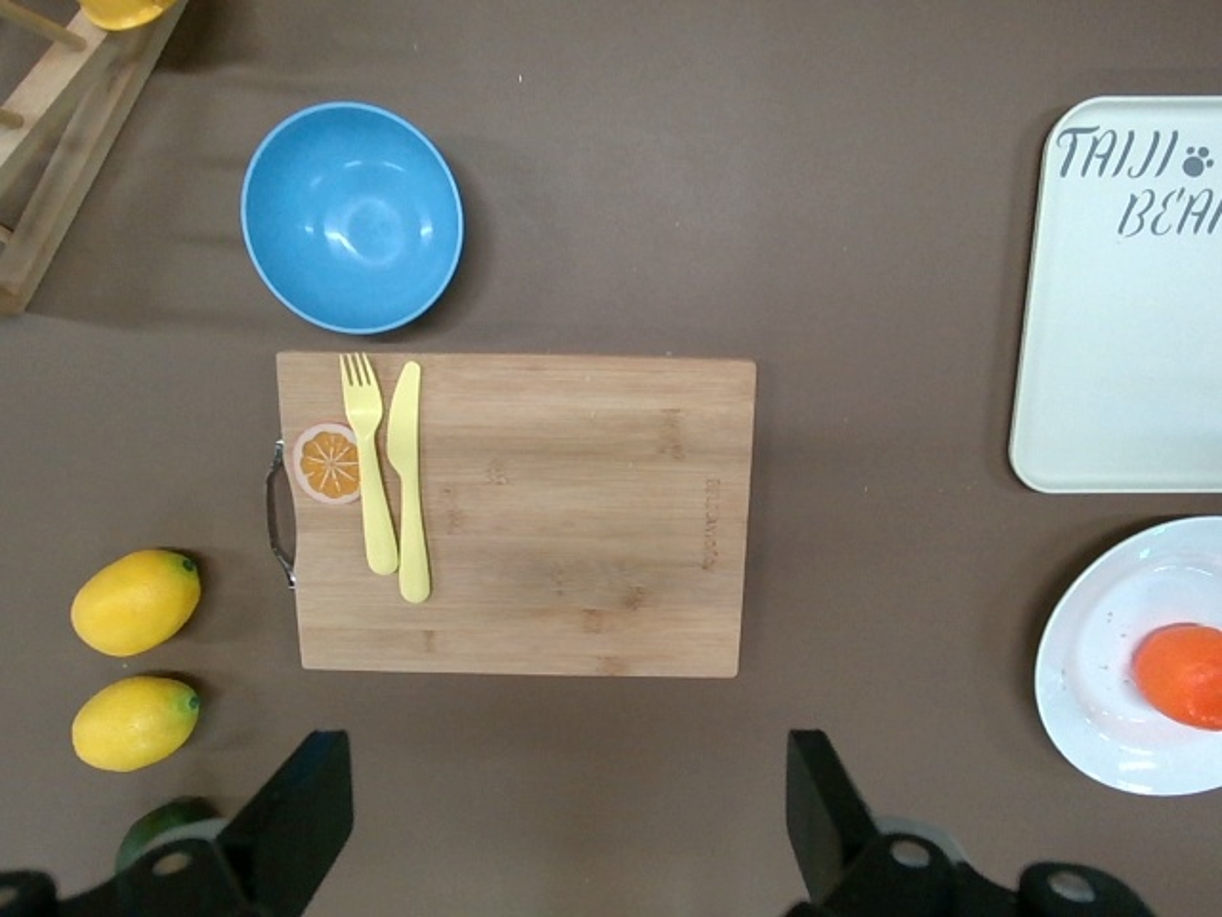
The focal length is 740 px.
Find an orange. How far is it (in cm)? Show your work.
Position in the image: (1180, 675)
Opposite edges: (1176, 623), (1176, 721)
Span in pixels = 721 - 623 = 98 px
Physical span ≈ 7.0 cm
Distance from the camera = focal length × physical span / span in pixels = 740 × 7.0 / 98 = 52.9 cm
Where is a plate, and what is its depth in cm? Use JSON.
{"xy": [1100, 671], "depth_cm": 56.5}
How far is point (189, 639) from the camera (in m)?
0.559
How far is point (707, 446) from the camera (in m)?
0.518
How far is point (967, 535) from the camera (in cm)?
54.6
